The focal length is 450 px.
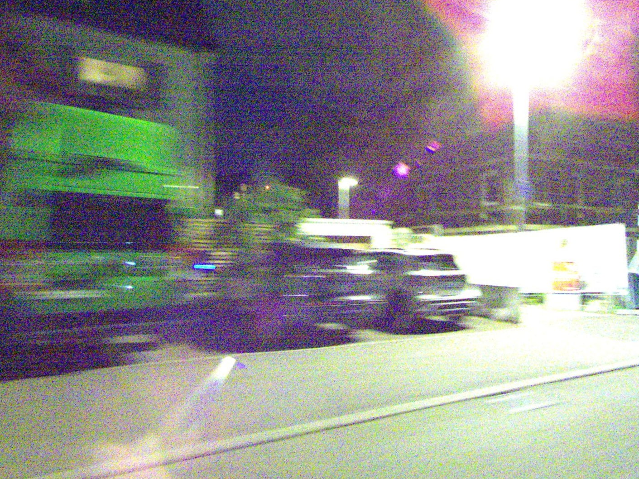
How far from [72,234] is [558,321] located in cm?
957

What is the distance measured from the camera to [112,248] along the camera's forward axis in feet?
18.4

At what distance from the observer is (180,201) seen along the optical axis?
6126mm

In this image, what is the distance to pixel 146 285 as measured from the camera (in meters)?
5.83

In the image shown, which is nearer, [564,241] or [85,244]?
[85,244]

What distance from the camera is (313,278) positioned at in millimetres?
7151

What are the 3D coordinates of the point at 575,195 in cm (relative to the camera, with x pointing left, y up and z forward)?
(-1195, 196, 2048)

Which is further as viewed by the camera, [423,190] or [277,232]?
[423,190]

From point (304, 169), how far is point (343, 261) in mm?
35891

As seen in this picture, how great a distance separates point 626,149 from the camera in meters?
22.1

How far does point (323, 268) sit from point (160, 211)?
2661 millimetres

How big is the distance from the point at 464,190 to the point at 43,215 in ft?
60.4

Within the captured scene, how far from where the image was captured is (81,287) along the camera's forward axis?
5.38 metres

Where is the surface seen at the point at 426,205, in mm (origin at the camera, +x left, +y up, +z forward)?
(-5893, 1769, 24466)

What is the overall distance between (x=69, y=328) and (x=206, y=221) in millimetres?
6608

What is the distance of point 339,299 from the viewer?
23.7ft

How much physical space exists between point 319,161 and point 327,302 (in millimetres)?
35267

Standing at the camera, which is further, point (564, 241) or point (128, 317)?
point (564, 241)

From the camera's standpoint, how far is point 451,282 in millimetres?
8832

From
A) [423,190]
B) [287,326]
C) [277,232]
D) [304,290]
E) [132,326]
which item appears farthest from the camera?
[423,190]

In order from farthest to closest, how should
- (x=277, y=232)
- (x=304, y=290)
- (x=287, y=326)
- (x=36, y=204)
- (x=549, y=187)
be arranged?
(x=549, y=187)
(x=277, y=232)
(x=287, y=326)
(x=304, y=290)
(x=36, y=204)

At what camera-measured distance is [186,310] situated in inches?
238

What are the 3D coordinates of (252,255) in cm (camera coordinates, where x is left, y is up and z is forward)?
(131, -30, 881)
